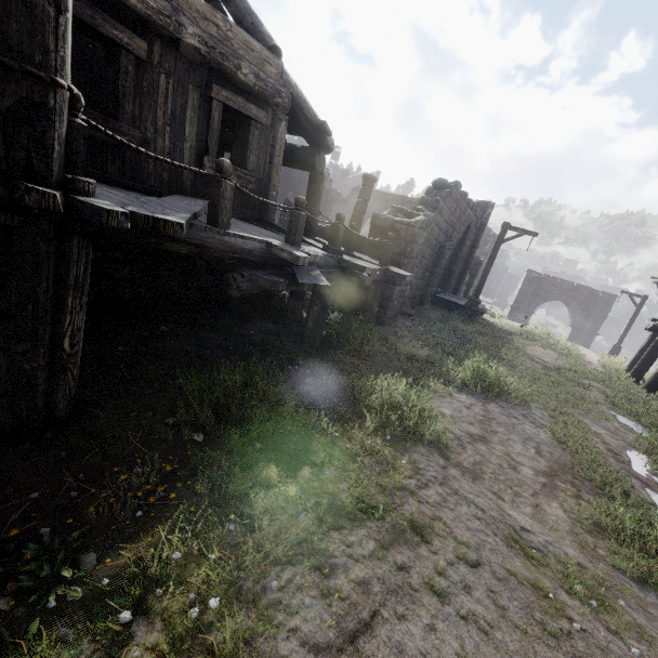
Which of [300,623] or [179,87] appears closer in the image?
[300,623]

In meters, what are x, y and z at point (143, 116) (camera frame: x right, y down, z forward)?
(-2.77, -3.18, 5.23)

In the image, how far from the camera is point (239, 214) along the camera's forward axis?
7234 millimetres

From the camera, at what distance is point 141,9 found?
4.67 m

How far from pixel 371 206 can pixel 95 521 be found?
4197cm

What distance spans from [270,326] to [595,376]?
11.0m

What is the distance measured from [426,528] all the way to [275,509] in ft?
4.63

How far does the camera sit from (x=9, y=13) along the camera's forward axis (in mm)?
2342

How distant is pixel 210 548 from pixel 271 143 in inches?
286

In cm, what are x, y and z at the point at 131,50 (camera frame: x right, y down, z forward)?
(-268, -378, 475)

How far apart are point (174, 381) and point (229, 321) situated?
2639mm

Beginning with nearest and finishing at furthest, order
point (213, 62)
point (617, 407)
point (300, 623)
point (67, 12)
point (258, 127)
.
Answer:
point (300, 623) < point (67, 12) < point (213, 62) < point (258, 127) < point (617, 407)

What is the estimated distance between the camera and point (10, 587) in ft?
6.66

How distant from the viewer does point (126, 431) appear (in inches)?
136

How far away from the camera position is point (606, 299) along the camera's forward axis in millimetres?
30932

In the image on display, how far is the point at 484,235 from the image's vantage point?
1402 inches

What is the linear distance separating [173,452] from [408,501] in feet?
7.84

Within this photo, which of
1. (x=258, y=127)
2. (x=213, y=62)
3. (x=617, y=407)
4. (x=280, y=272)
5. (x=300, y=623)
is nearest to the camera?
(x=300, y=623)

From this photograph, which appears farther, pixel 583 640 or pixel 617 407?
pixel 617 407

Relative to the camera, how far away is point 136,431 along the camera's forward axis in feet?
11.8

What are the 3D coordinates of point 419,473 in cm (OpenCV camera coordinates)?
(103, 164, 392)

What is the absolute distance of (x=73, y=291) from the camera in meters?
3.07

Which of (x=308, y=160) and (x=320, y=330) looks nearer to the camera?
(x=320, y=330)
